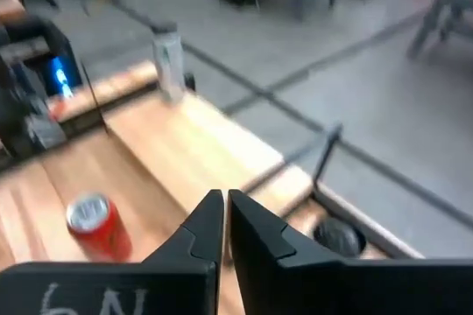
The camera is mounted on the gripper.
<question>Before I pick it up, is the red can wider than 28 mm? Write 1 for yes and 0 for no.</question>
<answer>1</answer>
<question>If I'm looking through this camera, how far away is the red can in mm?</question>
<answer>349 mm</answer>
